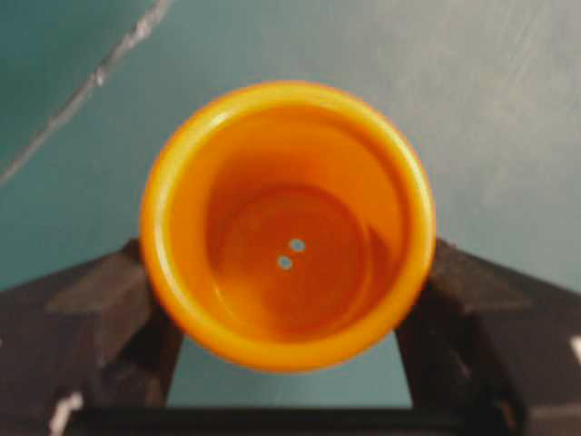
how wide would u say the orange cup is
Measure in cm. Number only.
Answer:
5.6
